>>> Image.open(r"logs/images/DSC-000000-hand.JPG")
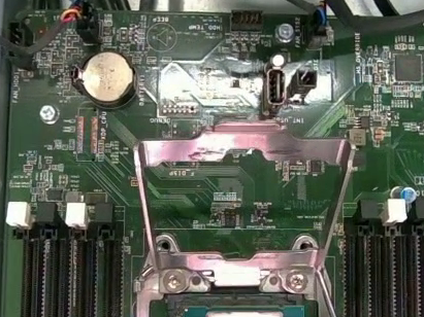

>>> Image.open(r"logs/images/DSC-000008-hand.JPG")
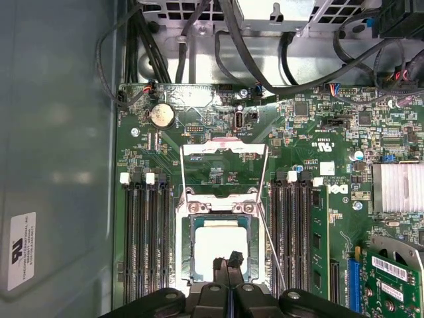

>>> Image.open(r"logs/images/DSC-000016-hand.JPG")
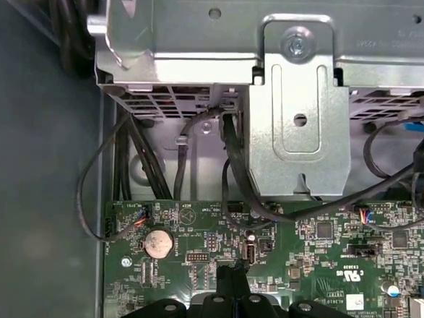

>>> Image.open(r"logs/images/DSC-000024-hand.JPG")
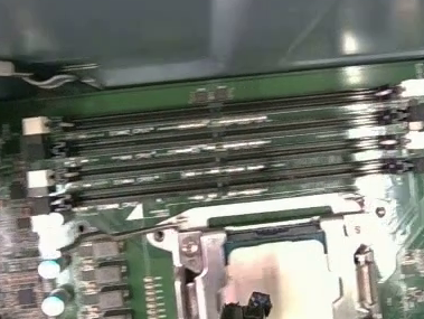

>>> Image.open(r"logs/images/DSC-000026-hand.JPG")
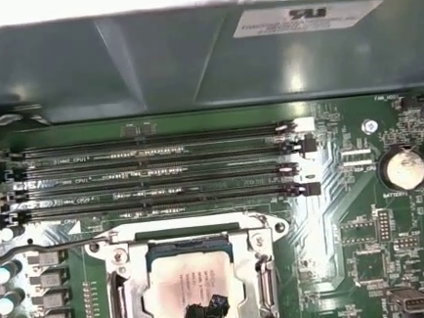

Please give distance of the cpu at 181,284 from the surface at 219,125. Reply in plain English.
Estimated: 3.2 in.
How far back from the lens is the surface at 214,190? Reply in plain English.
Looks like 7.8 in.
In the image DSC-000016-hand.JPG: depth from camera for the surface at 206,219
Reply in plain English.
8.4 in, roughly.
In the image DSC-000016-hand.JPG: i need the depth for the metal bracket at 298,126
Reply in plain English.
That's 5.4 in.
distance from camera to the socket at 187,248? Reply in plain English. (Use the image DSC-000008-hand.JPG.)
I'd say 8.8 in.
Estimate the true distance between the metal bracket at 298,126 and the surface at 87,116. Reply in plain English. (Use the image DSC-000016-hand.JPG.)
Approximately 5.3 in.
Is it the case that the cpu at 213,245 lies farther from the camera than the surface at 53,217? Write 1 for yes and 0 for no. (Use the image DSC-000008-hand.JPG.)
1
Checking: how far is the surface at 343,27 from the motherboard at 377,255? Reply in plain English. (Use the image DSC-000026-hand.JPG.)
approx 5.7 in
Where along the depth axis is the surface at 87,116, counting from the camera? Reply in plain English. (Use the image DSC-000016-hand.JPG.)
It's roughly 7.4 in from the lens.
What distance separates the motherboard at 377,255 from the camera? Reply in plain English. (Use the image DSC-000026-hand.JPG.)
I'd say 8.2 in.
